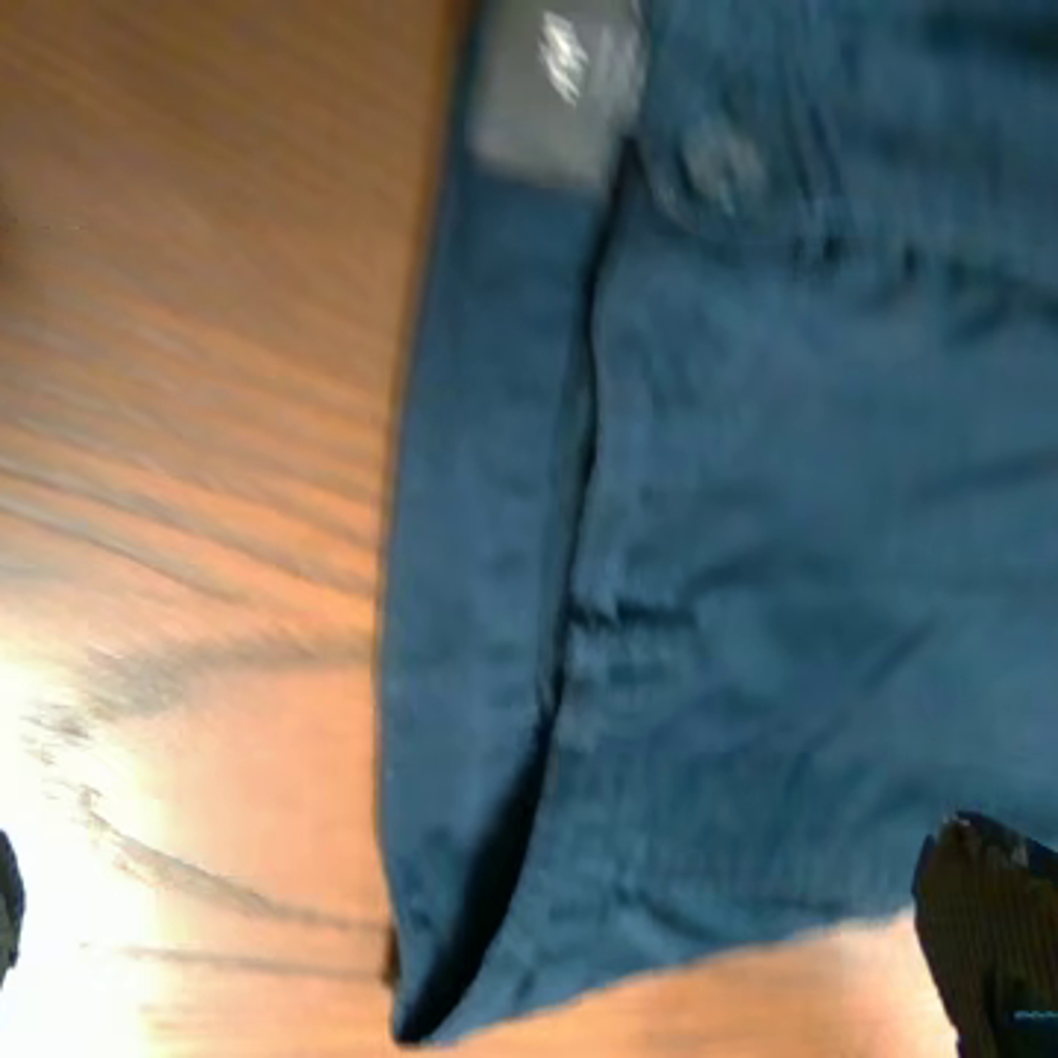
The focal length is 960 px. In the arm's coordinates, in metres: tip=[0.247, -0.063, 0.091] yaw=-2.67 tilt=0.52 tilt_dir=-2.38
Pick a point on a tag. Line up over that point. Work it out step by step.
Tag: at (565, 54)
Going straight down, the gripper lands at: (198, 556)
Error right in the picture ~ 0.078 m
Error up in the picture ~ 0.094 m
Picture right, in the arm's axes = (cos(yaw), sin(yaw)) = (cos(-2.67), sin(-2.67)) = (-0.891, -0.454)
Picture up, in the arm's axes = (-sin(yaw), cos(yaw)) = (0.454, -0.891)
Move = error right * picture right + error up * picture up = 0.078 * (-0.891, -0.454) + 0.094 * (0.454, -0.891) = (-0.027, -0.119) m
Target = tip + move = (0.247, -0.063) + (-0.027, -0.119) = (0.220, -0.182) m
Length of the move = sqrt((-0.027)**2 + (-0.119)**2) = 0.122 m
Lined up before the move (within 0.02 m)? 0.122 >= 0.02, so no
